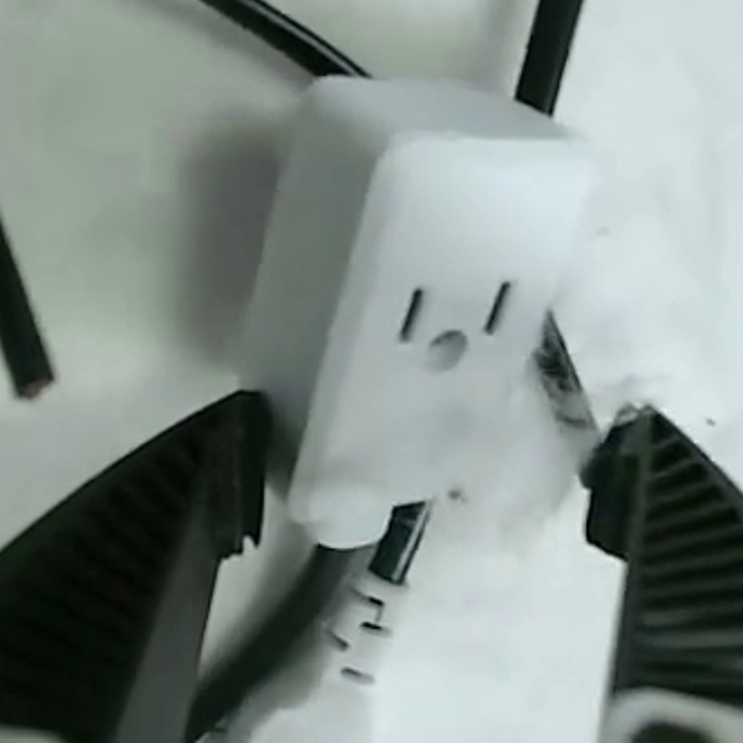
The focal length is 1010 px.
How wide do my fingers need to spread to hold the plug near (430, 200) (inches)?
1.4 inches
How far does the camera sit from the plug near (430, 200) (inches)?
4.2 inches
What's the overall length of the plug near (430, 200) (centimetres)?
5.9 centimetres
